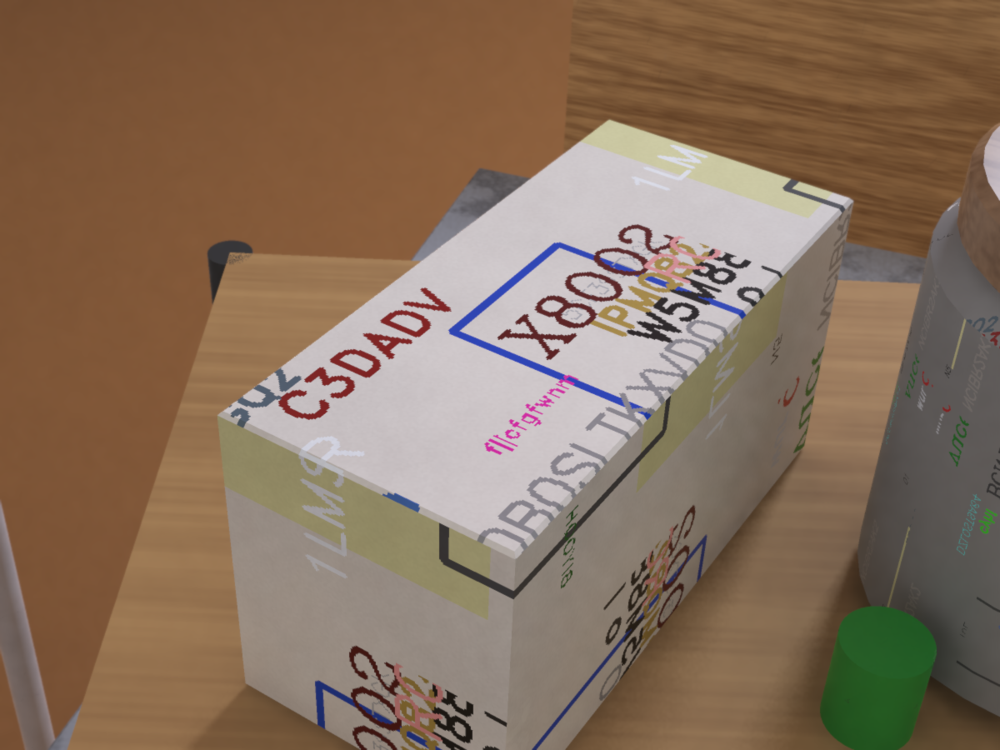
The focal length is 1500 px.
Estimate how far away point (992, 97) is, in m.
1.14
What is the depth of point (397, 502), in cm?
24.9
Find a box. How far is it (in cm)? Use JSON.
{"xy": [528, 447], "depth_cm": 26.0}
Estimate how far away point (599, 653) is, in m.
0.29
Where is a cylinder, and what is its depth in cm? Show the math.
Location: (877, 678)
Endpoints: (829, 667), (924, 691)
Size in pixels = sqrt((924 - 829)^2 + (691 - 667)^2) = 98 px
True size: about 1.9 cm
Depth = focal length * true size / size in pixels = 1500 * 1.9 / 98 = 29.1 cm
